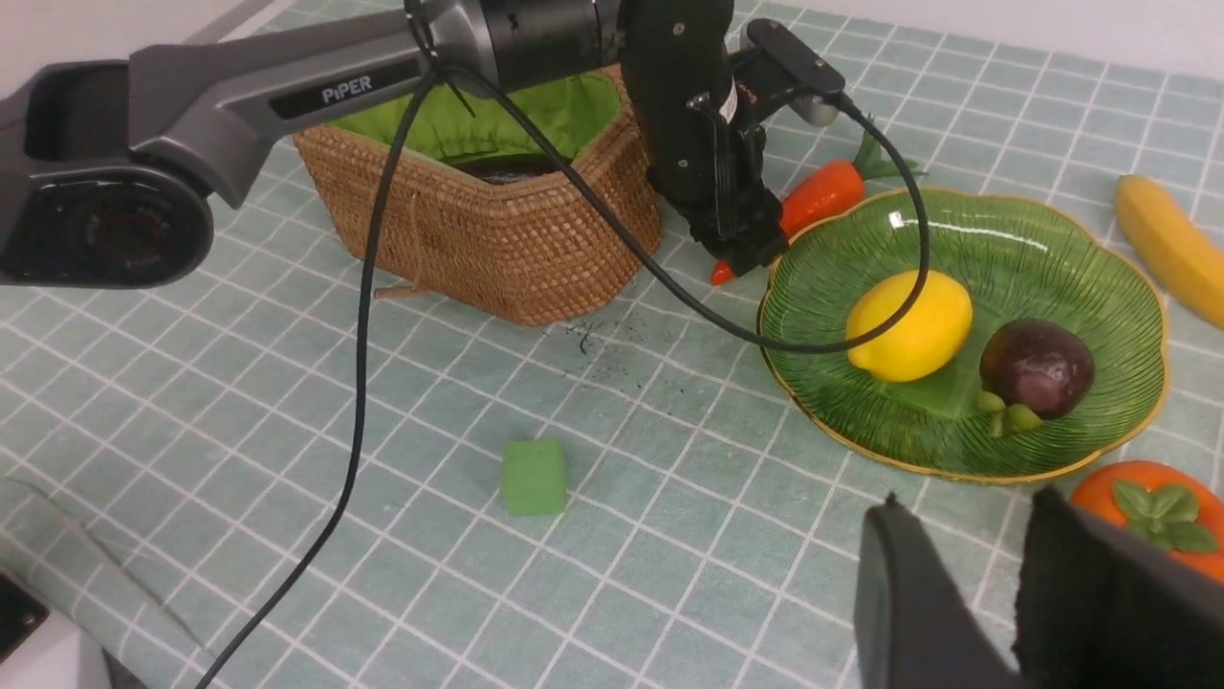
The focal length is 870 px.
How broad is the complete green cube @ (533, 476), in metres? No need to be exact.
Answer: 0.04 m
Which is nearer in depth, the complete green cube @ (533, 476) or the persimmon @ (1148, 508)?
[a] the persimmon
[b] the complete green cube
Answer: [a] the persimmon
